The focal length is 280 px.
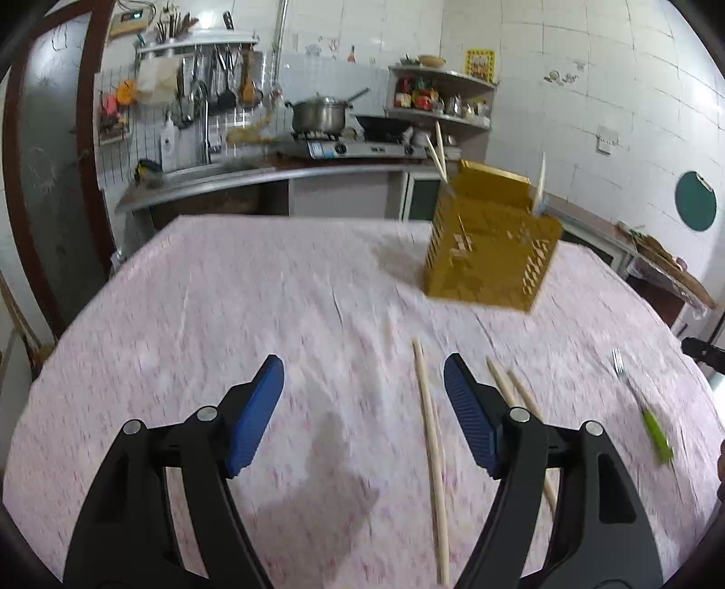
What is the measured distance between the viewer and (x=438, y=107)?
1.544 m

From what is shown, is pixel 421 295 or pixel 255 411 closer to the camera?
pixel 255 411

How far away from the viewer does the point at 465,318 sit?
31.4 cm

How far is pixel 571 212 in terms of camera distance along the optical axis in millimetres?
1027

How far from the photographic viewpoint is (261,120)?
120.6 centimetres

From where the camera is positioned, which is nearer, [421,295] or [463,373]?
[463,373]

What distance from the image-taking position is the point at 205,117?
93.1 cm

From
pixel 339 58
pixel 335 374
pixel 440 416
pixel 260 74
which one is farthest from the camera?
pixel 339 58

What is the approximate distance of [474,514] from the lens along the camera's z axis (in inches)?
5.23

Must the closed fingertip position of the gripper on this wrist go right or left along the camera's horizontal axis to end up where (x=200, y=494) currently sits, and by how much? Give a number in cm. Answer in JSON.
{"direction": "left", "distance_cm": 3.6}

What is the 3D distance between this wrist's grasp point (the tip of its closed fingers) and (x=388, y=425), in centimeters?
9.7

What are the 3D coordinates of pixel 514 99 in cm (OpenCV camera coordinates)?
(104.2, -129.6, 137.4)

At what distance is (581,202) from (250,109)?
1.993 meters

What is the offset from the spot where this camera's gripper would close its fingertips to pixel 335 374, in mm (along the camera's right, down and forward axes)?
(-22, 38, 100)

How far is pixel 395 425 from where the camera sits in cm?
19.5

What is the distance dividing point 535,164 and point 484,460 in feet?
6.551

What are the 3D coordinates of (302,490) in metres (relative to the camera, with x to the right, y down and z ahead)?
(-0.038, 0.129, 0.144)

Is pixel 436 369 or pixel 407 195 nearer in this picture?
pixel 436 369

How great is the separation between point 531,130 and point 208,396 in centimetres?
207.1

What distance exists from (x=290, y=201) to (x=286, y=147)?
351mm

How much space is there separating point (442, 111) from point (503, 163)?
1.839 ft

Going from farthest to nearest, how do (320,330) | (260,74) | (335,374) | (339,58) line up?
(339,58) > (260,74) > (320,330) > (335,374)

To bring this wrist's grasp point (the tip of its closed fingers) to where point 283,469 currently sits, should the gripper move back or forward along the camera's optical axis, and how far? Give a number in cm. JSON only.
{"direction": "forward", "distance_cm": 2.3}

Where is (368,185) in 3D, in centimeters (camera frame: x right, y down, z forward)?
(2.8, -48.5, 124.7)

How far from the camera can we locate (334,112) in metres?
1.061

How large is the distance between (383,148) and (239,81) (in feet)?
2.653

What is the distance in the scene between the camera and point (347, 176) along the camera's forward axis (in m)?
1.147
